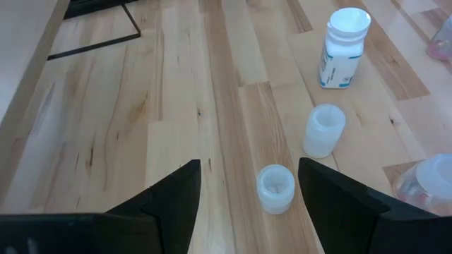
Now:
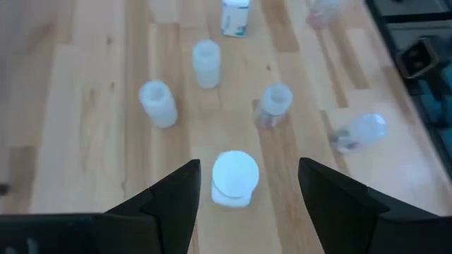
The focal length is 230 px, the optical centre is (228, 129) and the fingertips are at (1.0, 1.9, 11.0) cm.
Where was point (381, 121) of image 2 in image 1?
out of view
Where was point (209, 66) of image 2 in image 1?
[332, 136]
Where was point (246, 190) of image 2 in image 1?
out of view
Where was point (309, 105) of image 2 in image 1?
out of view
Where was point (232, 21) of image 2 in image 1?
[338, 73]
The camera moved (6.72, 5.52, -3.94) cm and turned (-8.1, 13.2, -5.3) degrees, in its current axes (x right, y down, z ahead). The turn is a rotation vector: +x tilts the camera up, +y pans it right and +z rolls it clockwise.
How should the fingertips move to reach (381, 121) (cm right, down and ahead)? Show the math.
Match in image 1: out of view, so can't triangulate
Depth ≈ 23.9 cm
Right of the camera ≈ 16.1 cm
Down from the camera ≈ -0.9 cm
Offset = (right, down, depth) - fingertips = (16.1, -0.9, 23.9) - (1.0, 1.9, 11.0) = (15.1, -2.8, 12.9) cm
If I closed now, would that point be between the fingertips? no
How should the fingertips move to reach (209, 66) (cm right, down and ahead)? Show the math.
Match in image 1: (332, 136)
Lens distortion: small
Without the rotation = (332, 136) rotated by (8.1, -13.2, 5.3) degrees = (274, 111)
Parallax in x = 274 - 209 = 65 px
Pixels from centre = 274 - 228 = 46 px
Depth = (focal length × move right - pixels from centre × move ahead) / parallax = (230 × 6.72 - 46 × (-3.94)) / 65 = (1545.6 - (-181.24)) / 65 = 1726.84 / 65 = 26.6 cm
Right of the camera = (x - centre x) × depth / focal length = (209 - 228) × 26.6 / 230 = -2.2 cm
Down from the camera = (y - centre y) × depth / focal length = (66 - 129) × 26.6 / 230 = -7.3 cm
Offset = (right, down, depth) - fingertips = (-2.2, -7.3, 26.6) - (1.0, 1.9, 11.0) = (-3.2, -9.2, 15.6) cm
If I closed now, would that point be between the fingertips? no
